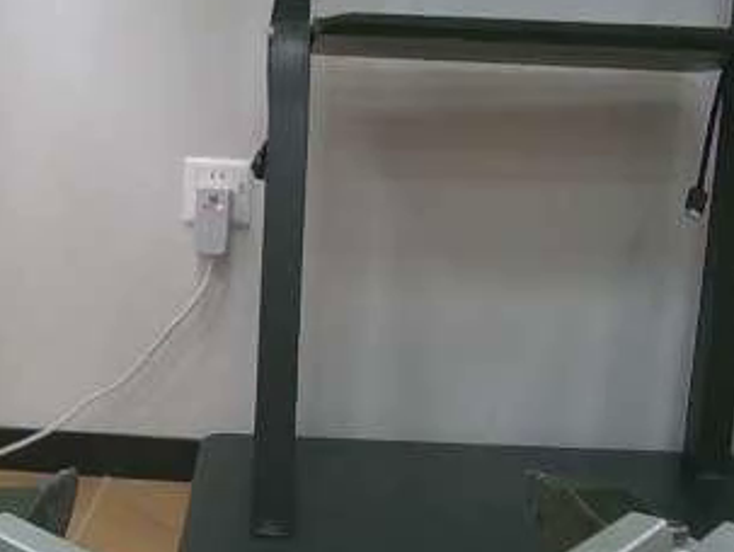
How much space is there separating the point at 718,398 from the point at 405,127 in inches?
19.40

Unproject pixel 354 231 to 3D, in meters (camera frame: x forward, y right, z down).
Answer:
(1.223, -0.018, -0.058)

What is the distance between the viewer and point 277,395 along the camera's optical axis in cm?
92.2

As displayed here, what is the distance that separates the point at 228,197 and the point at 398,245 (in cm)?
22.5

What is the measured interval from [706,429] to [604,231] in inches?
10.58

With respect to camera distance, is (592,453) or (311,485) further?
(592,453)

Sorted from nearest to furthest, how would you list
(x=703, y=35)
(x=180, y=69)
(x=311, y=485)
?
(x=703, y=35) < (x=311, y=485) < (x=180, y=69)

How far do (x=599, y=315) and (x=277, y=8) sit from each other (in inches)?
22.45

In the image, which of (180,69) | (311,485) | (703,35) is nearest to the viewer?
(703,35)

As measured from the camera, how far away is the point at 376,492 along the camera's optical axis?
3.450ft

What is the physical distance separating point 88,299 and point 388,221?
0.404 meters

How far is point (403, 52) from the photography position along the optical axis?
1036 mm

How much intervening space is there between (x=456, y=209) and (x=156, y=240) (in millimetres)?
386

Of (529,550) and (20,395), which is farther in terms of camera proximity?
(20,395)

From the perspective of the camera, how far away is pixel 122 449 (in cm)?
124.8

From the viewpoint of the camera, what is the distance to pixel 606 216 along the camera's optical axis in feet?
4.073

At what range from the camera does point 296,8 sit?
3.385 feet

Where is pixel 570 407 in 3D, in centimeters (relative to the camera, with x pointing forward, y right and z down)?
(127.9, 26.2, 17.2)

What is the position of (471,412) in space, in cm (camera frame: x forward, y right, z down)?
(127.1, 13.3, 17.9)

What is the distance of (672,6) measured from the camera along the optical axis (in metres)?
1.201

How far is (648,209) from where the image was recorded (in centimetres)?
124.4

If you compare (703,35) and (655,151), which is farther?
(655,151)

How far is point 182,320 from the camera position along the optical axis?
48.28 inches
